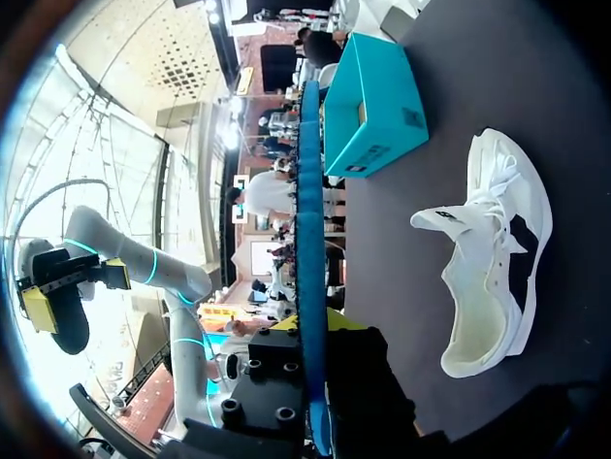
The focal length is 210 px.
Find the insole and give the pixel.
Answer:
(309, 218)

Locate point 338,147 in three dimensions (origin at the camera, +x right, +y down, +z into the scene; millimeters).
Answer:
(114, -290, 670)

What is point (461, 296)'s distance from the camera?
16.4 centimetres

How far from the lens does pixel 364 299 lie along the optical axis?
67.6 cm

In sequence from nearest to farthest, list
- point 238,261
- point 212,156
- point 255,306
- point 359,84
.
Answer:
point 359,84 < point 255,306 < point 212,156 < point 238,261

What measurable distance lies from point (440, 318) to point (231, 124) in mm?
6931

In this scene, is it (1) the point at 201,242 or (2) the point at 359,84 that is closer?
(2) the point at 359,84

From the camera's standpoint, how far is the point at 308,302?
2.70 inches

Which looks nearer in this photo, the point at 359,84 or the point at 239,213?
the point at 359,84

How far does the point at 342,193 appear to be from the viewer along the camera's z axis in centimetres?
238.6

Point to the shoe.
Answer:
[498, 257]

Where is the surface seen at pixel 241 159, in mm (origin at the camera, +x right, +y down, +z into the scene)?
(-2115, -2265, 6151)

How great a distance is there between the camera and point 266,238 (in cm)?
655.2

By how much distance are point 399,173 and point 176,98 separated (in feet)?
23.357

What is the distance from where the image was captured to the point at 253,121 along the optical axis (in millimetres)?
5728

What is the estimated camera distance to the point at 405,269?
42.8 cm

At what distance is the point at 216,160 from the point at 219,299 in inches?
177.84

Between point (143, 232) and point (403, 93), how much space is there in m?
6.379

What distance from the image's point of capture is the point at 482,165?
6.08 inches
